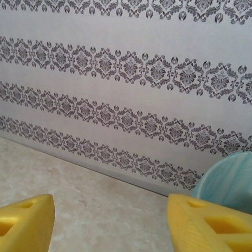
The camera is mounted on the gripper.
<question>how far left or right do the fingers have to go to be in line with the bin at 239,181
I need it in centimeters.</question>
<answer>Roughly 19.2 cm to the right.</answer>
